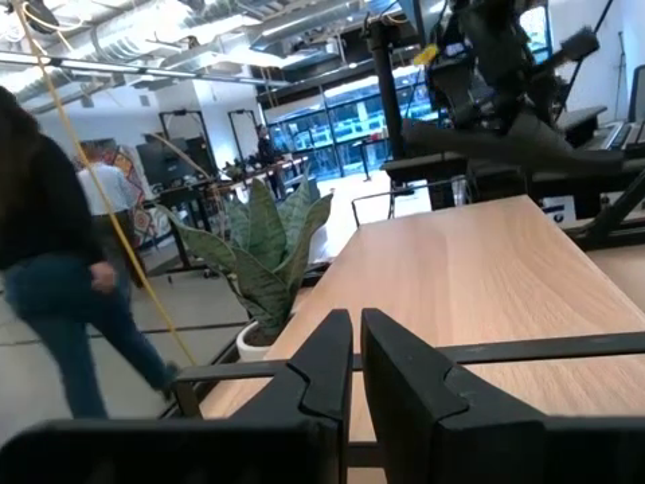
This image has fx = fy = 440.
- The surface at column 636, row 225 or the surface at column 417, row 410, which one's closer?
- The surface at column 417, row 410 is closest.
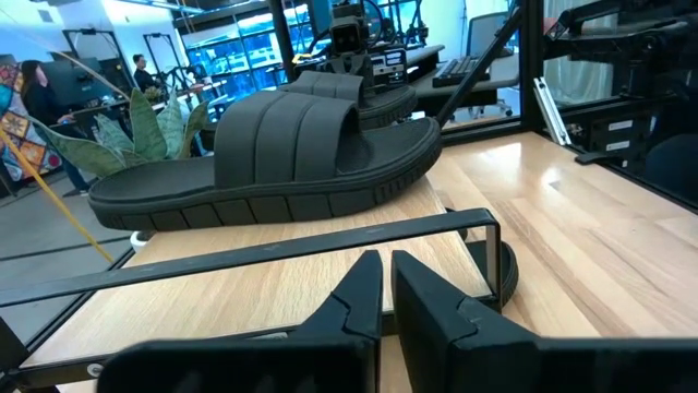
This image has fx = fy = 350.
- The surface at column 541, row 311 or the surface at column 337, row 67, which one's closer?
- The surface at column 541, row 311 is closest.
